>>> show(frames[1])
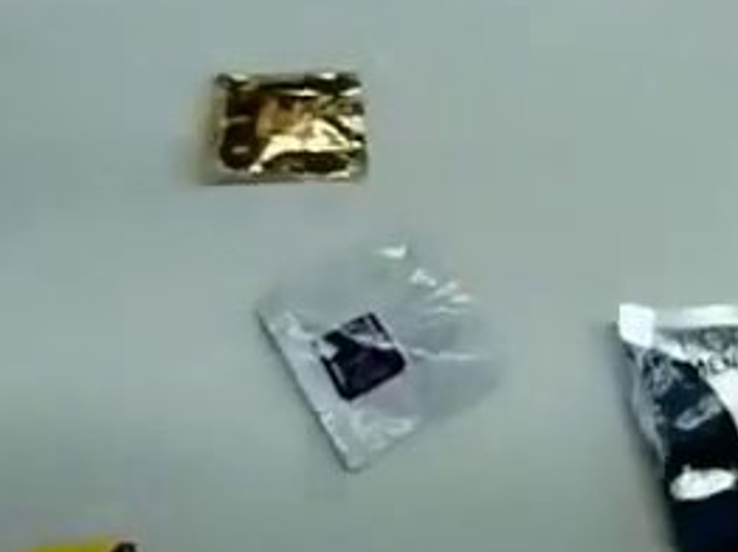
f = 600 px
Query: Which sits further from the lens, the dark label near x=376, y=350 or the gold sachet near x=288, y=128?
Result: The gold sachet.
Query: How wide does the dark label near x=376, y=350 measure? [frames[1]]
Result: 0.9 inches.
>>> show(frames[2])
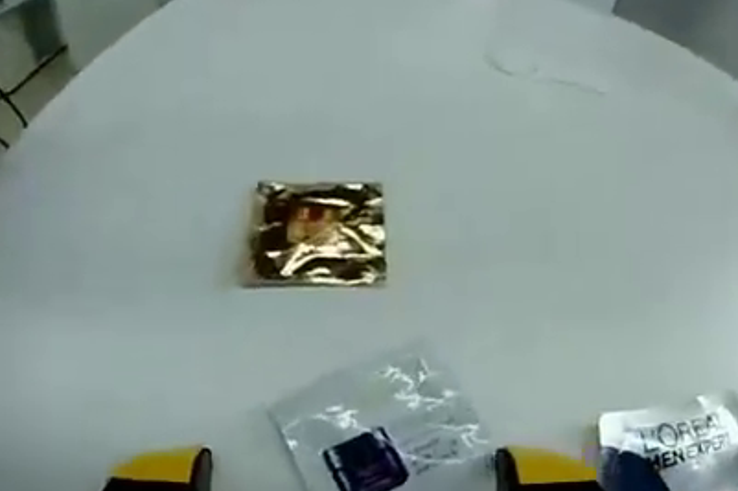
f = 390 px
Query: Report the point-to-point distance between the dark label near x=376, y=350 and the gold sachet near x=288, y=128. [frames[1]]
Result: 4.0 inches.
